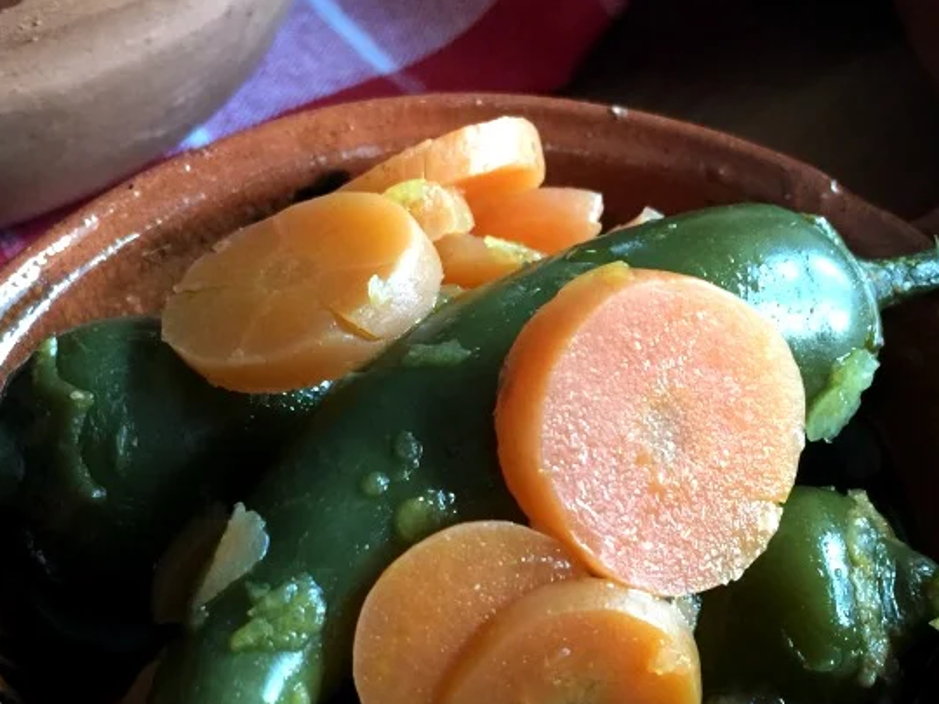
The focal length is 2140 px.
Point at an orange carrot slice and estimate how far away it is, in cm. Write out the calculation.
Position in the image: (652, 428)
Opposite edges: (576, 278), (725, 581)
Span in the image = sqrt((725 - 576)^2 + (581 - 278)^2) = 338 px
Actual span ≈ 3.0 cm
Distance = focal length * actual span / span in the image = 2140 * 3.0 / 338 = 19.0 cm
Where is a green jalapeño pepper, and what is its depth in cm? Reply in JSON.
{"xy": [449, 475], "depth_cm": 19.0}
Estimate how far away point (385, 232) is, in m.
0.196
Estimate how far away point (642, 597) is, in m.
0.185
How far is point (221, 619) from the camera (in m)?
0.184
